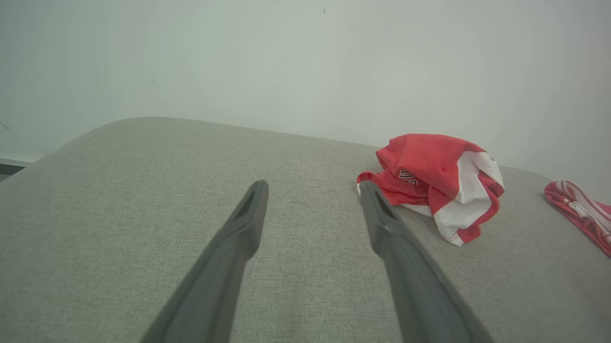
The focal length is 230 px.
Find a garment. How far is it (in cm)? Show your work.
Pixel: (440, 179)
Edges: (380, 149), (496, 211)
Size in pixels = √((496 − 380)² + (211 − 149)²) = 132 px
Physical size ≈ 14.7 cm
Depth = focal length × physical size ÷ size in pixels = 230 × 14.7 ÷ 132 = 25.6 cm
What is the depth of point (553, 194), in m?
0.402
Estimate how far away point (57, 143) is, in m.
0.646
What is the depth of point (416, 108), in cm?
64.9
